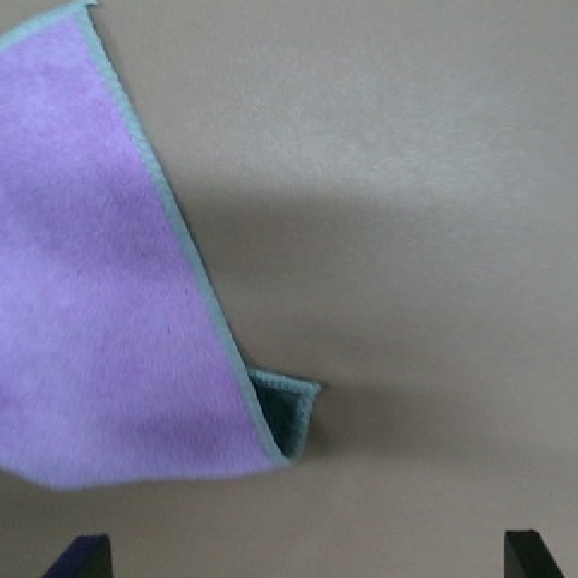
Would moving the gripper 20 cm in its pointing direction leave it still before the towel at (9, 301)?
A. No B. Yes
A.
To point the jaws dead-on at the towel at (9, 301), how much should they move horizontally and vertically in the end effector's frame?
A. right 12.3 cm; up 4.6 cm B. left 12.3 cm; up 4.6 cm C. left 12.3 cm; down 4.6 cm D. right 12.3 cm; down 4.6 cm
B.
